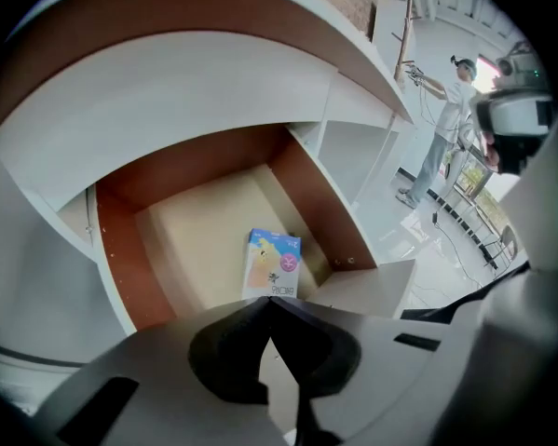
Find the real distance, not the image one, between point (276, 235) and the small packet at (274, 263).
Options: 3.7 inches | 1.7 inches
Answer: 1.7 inches
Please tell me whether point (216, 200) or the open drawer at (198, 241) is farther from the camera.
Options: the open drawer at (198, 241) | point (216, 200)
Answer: point (216, 200)
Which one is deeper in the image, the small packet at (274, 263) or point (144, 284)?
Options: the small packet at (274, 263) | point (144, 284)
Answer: the small packet at (274, 263)
